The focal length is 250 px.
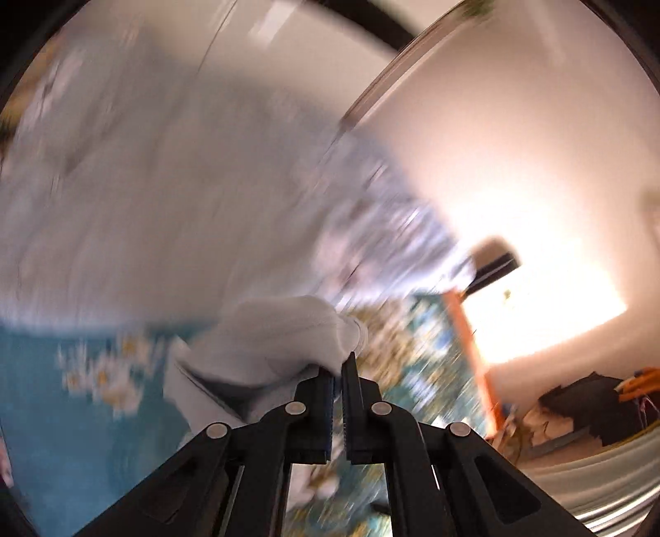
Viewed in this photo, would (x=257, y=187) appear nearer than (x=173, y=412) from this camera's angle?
No

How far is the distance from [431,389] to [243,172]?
2.696 ft

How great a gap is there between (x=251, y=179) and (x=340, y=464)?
2.406 ft

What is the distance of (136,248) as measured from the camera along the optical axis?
361 mm

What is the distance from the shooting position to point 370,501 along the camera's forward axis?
42.9 centimetres

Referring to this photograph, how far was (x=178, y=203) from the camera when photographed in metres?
0.46

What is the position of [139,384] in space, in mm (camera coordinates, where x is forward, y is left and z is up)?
(305, 321, -166)

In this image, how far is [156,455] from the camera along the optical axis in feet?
0.87

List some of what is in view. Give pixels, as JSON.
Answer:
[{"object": "blanket", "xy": [50, 393]}]

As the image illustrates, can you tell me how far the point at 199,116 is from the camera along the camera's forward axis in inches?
24.03

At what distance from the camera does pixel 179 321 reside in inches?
14.87

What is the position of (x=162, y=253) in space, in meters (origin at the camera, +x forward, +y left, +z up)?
(0.395, 0.320, 0.060)

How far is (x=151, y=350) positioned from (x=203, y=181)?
408 millimetres

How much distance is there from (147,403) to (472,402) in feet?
3.20

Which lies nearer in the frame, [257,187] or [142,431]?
[142,431]

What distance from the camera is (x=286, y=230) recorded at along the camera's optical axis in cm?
61.3

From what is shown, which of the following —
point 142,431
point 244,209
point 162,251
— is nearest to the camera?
point 142,431

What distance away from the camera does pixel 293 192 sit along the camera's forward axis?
2.307 ft
